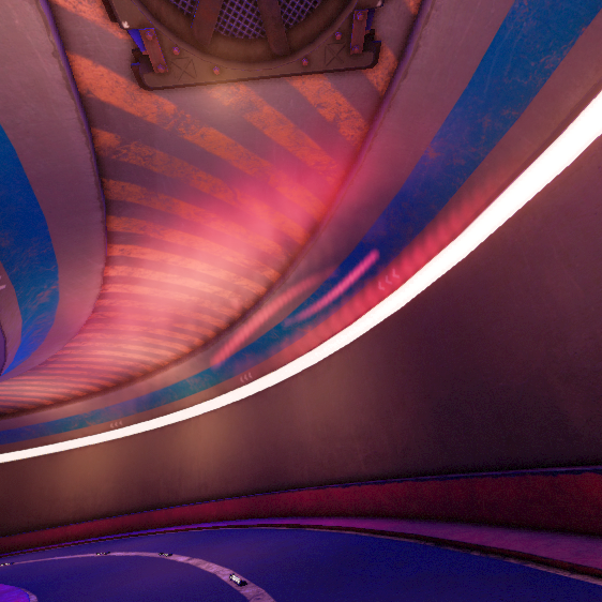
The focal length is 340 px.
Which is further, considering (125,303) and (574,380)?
(125,303)

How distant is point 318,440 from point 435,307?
34.8 feet

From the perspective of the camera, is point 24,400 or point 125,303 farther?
point 24,400

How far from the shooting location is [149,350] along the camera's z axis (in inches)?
1006

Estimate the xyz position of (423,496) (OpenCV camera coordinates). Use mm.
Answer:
(4345, 6915, 12045)

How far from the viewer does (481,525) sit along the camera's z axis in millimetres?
9742

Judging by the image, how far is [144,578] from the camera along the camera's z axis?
11.7 m

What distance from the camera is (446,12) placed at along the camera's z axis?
756cm

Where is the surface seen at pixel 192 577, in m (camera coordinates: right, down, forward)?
(-3.36, 8.57, 10.66)

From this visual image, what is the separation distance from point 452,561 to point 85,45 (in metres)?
14.3

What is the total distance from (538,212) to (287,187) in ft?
26.7

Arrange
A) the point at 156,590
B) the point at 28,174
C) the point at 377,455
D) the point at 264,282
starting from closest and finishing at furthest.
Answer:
the point at 28,174 → the point at 156,590 → the point at 377,455 → the point at 264,282

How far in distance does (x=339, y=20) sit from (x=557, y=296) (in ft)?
27.0

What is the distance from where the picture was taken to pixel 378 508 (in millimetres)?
14110

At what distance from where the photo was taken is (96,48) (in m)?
7.94

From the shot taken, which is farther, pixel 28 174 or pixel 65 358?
pixel 65 358

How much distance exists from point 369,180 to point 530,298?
20.3ft

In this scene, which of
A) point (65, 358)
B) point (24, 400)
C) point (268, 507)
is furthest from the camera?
point (24, 400)

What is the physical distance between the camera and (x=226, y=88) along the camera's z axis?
31.1 ft

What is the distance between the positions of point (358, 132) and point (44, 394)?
113 feet

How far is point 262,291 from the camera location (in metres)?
19.3

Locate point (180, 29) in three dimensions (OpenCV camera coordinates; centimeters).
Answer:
(-262, -591, 752)

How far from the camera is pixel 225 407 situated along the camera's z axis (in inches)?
1044
